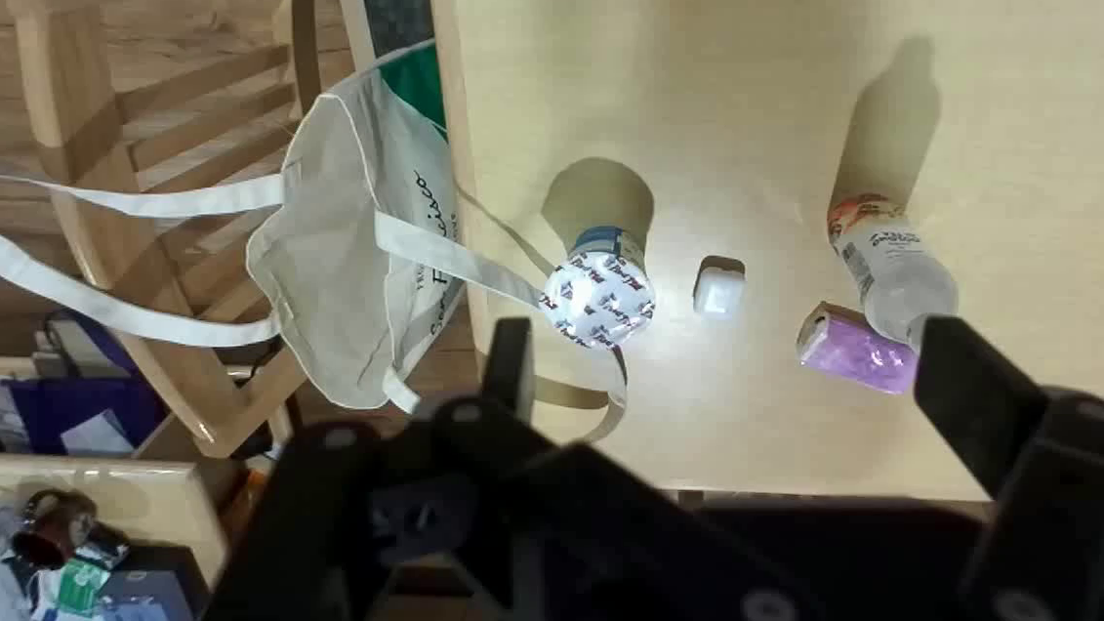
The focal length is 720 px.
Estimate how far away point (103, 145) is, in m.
0.588
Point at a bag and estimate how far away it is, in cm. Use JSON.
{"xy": [359, 235], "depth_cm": 78.1}
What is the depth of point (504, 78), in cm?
61.6
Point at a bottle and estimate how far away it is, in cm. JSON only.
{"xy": [906, 284], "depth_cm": 50.8}
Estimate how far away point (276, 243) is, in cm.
72.6
